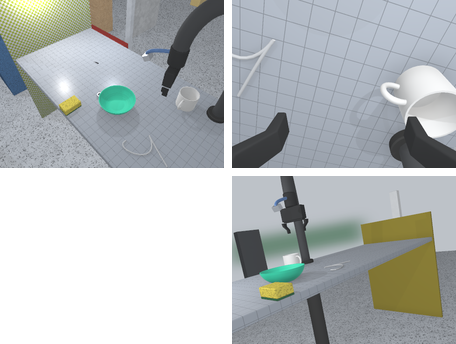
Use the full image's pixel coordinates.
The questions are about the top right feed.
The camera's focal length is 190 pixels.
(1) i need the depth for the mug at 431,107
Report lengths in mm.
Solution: 348 mm
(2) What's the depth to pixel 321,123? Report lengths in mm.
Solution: 396 mm
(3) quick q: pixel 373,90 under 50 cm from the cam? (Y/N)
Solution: Y
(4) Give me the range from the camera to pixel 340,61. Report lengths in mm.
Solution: 323 mm
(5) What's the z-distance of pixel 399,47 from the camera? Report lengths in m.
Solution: 0.308 m
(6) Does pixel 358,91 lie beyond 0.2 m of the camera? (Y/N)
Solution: Y
